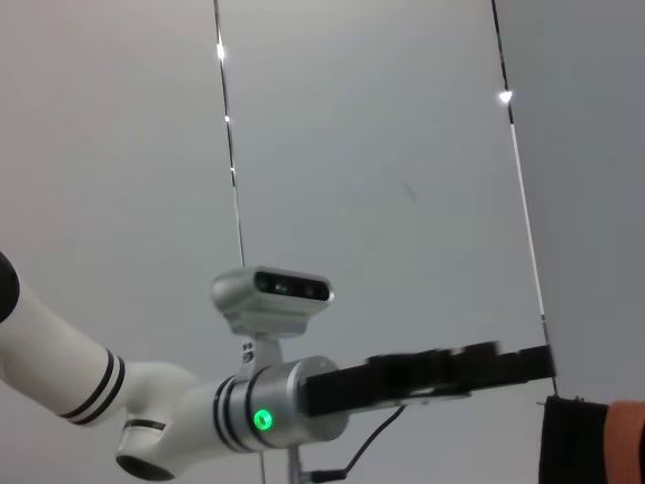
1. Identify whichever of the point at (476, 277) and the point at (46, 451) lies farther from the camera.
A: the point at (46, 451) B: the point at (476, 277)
B
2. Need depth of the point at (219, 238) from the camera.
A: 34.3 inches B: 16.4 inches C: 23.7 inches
A
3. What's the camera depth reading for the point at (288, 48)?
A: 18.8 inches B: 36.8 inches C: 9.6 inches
B
